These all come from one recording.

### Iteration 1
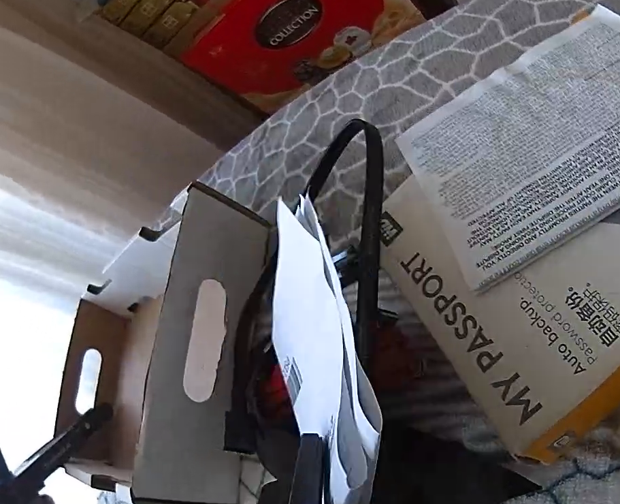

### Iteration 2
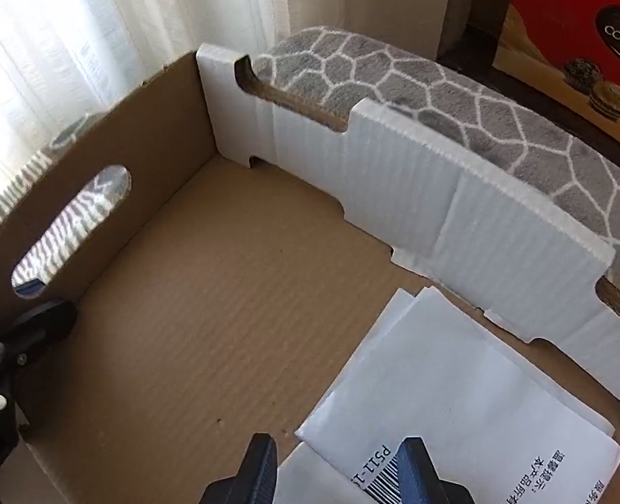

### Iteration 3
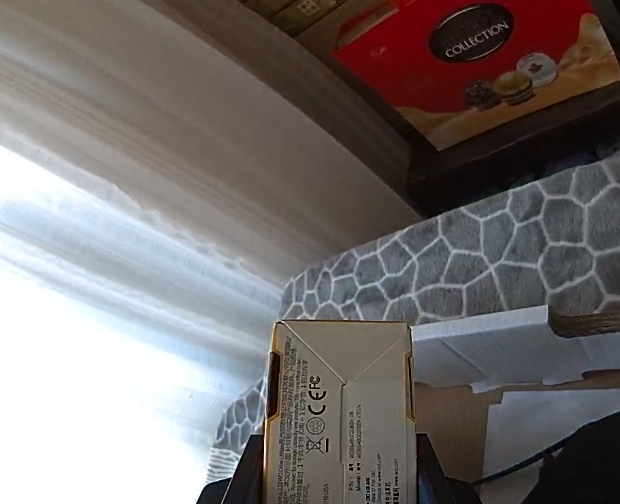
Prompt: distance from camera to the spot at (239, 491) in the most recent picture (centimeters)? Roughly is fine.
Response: ~8 cm.

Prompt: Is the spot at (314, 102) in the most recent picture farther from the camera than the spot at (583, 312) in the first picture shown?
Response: Yes.

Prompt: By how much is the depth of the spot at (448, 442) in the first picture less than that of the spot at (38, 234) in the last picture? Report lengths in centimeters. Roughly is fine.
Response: 23 cm.

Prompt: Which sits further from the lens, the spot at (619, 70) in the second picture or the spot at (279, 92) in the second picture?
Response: The spot at (619, 70) in the second picture.

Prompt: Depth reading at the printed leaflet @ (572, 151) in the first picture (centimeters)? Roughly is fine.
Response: ~10 cm.

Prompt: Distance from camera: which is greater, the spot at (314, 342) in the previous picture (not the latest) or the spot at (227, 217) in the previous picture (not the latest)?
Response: The spot at (227, 217) in the previous picture (not the latest).

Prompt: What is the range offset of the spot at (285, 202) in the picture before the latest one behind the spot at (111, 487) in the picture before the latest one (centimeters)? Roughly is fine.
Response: ~5 cm.

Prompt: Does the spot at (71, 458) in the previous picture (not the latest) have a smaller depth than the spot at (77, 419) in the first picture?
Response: Yes.

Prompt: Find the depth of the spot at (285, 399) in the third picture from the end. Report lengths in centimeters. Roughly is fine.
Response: ~16 cm.

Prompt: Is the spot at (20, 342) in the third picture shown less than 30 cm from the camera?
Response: No.

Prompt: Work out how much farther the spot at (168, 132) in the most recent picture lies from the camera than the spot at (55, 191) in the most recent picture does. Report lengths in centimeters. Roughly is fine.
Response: ~6 cm.

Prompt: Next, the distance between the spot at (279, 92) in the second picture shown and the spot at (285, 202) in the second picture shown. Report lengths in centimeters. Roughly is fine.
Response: ~5 cm.

